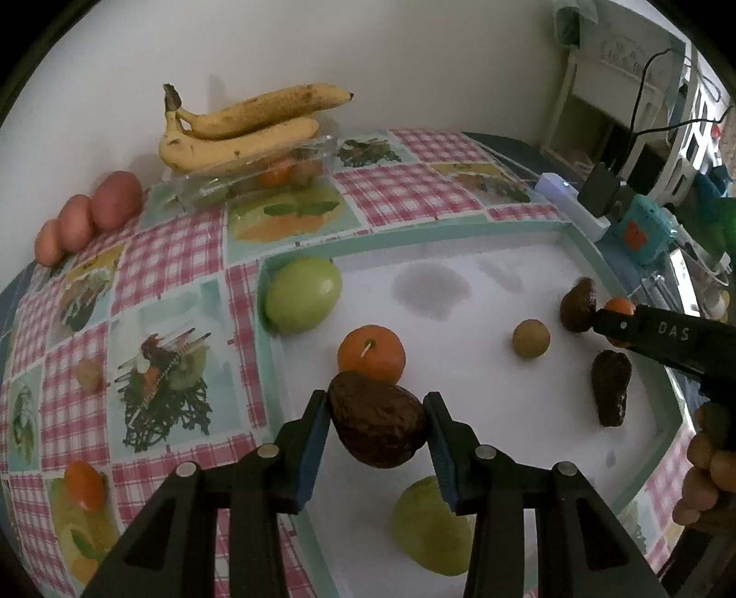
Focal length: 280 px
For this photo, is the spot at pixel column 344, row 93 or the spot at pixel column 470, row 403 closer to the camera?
the spot at pixel column 470, row 403
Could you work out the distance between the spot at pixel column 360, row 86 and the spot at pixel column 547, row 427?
0.467 meters
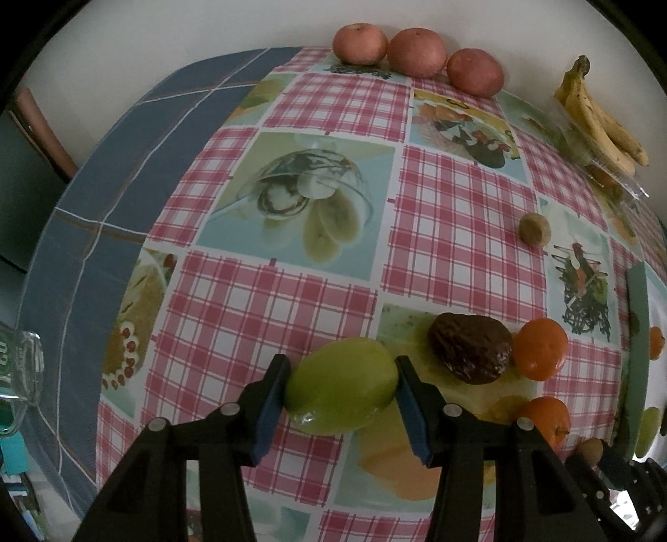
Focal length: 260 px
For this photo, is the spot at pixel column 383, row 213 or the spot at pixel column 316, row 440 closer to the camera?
the spot at pixel column 316, row 440
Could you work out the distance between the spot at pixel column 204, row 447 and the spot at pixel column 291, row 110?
0.253 meters
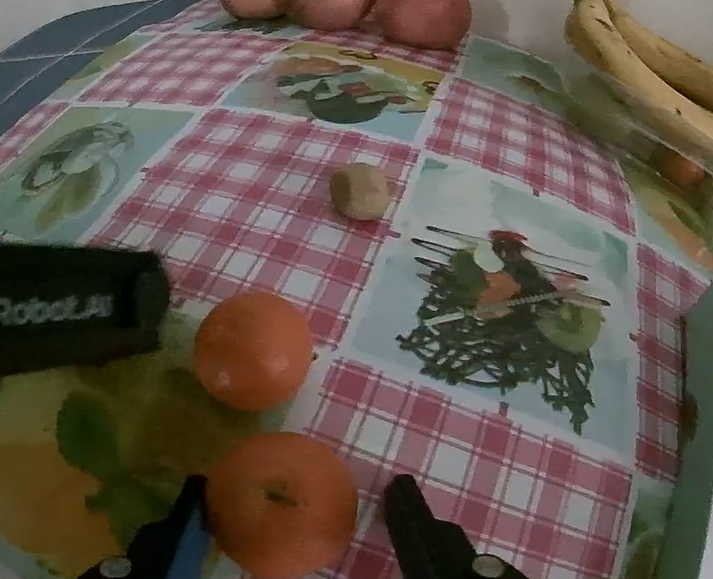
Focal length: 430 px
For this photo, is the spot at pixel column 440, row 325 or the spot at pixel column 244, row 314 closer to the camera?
the spot at pixel column 244, row 314
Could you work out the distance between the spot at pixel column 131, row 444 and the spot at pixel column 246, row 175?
0.134 meters
